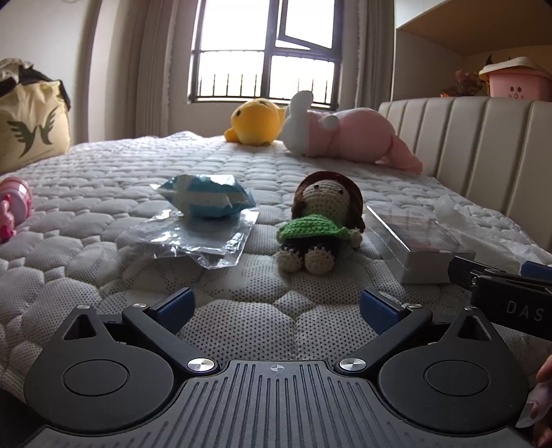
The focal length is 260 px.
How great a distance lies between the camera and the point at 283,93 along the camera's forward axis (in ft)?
6.99

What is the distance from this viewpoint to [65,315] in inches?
5.16

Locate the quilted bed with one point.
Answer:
(242, 317)

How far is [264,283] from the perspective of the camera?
0.633ft

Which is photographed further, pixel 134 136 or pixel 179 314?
pixel 134 136

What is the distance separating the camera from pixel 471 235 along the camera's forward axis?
0.733ft

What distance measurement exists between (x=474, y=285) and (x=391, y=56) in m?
2.41

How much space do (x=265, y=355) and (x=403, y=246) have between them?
14.5cm

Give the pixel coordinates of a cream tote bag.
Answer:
(31, 128)

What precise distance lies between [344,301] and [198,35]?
264.2 centimetres

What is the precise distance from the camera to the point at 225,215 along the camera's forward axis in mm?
283

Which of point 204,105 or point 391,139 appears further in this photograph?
point 204,105

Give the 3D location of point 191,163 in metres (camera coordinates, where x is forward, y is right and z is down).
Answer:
(0.643, -0.225, -0.166)

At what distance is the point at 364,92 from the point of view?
74.45 inches

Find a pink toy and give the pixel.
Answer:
(14,203)

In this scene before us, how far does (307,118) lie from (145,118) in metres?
1.88

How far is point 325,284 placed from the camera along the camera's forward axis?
7.75 inches

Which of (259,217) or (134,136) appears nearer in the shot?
(259,217)

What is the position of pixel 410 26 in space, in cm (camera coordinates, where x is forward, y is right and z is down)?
(102.5, 79.6, -119.5)

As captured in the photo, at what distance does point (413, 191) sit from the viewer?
0.55 m

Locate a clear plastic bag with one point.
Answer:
[193,241]

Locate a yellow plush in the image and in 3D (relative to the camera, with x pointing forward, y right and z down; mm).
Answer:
[255, 121], at (992, -85, -431)

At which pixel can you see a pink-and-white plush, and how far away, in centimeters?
(345, 136), 80.9 centimeters
